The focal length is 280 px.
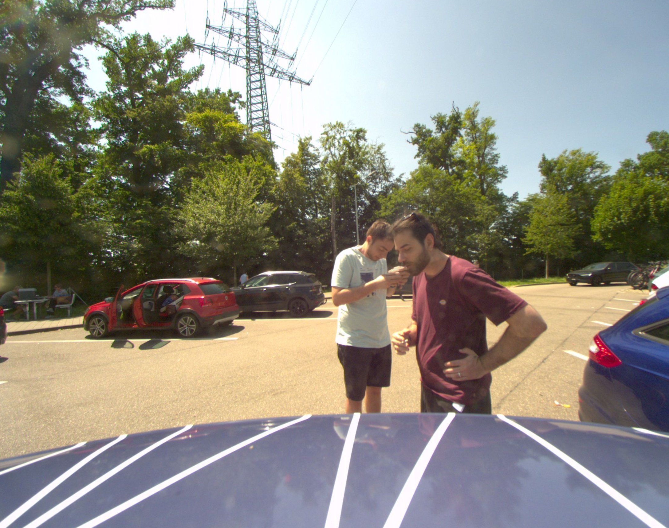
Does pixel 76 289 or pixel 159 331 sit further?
pixel 76 289

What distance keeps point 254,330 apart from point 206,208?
37.1 feet

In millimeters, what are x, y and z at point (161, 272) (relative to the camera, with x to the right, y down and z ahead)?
(-12538, 677, 21798)

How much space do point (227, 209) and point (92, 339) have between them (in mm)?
11583

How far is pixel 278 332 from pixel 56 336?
21.8 ft

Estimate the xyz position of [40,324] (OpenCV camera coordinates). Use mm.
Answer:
(-10085, 2135, 10590)

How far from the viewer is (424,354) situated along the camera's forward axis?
127cm

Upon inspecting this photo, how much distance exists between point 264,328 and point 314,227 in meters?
17.2

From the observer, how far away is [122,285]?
2050cm

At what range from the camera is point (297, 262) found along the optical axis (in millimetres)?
22888

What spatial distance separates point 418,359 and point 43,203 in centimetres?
1808

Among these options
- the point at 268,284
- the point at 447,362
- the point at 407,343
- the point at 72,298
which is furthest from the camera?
the point at 72,298

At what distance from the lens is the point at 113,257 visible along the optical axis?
21.5m

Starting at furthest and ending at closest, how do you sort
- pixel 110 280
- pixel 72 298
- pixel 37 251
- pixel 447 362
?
1. pixel 110 280
2. pixel 37 251
3. pixel 72 298
4. pixel 447 362

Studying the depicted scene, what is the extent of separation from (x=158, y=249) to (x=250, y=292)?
16.3m

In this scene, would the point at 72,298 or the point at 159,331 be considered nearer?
the point at 159,331

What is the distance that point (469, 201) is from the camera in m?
30.6

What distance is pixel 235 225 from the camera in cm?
1636

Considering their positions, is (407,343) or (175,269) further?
(175,269)

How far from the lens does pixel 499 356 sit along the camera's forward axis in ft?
3.23

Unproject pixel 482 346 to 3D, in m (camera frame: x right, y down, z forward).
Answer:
(0.57, 0.32, 1.01)

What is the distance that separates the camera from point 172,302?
7.60m

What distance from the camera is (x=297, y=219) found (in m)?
26.1
